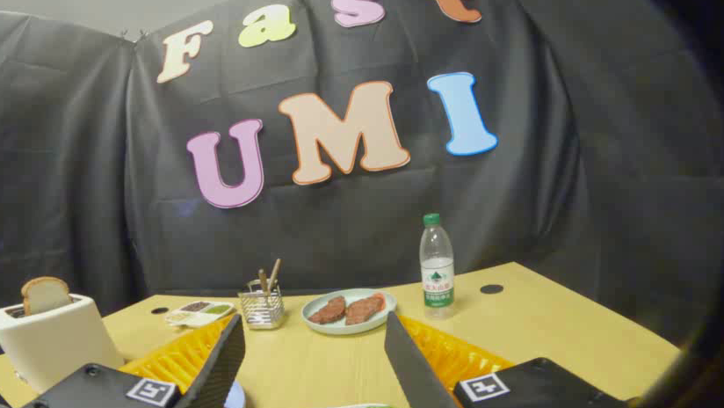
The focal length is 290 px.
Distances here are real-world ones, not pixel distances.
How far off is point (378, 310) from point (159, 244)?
88.8 cm

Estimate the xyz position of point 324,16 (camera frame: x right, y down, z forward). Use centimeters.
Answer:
(-11.0, -83.7, 88.8)

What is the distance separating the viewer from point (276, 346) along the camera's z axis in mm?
480

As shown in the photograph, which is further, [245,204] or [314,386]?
[245,204]

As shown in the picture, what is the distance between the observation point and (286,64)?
899 millimetres

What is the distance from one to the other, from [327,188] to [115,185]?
0.867m

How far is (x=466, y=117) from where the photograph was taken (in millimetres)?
850

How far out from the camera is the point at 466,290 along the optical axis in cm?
64.1

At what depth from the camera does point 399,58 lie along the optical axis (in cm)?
87.3

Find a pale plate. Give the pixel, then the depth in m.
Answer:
(348, 313), 0.576 m

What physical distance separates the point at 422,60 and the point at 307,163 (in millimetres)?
574

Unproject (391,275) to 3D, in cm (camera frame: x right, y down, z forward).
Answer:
(9.8, 25.8, 88.7)

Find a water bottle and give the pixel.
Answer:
(437,266)

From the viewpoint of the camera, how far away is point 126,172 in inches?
35.17

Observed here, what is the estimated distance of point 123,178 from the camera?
0.883 meters

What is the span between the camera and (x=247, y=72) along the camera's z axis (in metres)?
0.910

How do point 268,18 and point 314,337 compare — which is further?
point 268,18

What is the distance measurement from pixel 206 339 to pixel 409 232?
811 millimetres

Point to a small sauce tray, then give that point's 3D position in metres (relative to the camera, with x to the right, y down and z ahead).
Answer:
(199, 312), at (-0.424, 0.337, 0.628)

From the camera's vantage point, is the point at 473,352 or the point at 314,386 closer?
the point at 473,352

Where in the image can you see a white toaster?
[54, 338]
